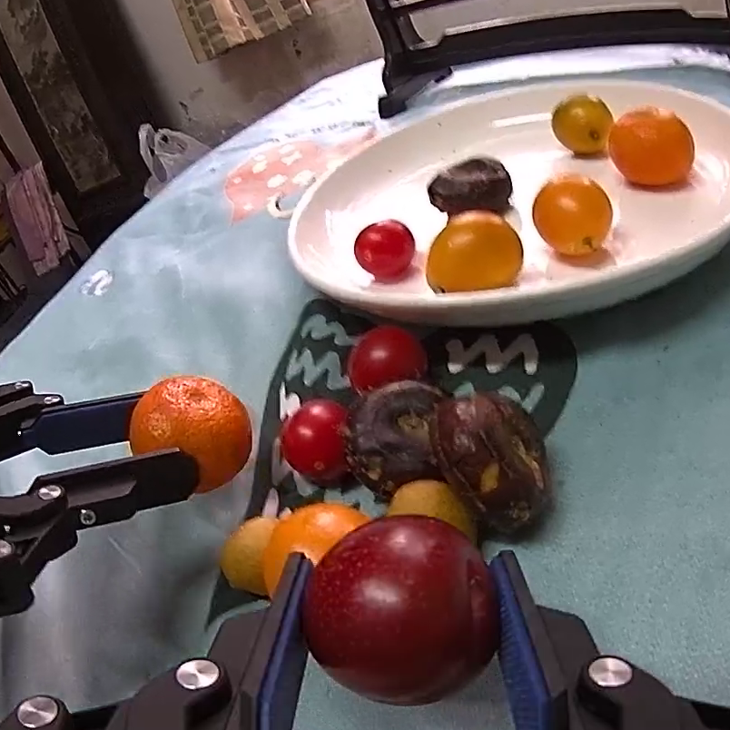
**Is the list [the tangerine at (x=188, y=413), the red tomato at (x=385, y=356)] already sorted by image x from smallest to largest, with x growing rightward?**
Yes

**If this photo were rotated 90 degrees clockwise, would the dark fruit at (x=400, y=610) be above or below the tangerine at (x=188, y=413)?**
Below

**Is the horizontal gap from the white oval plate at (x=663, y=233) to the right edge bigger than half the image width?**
No

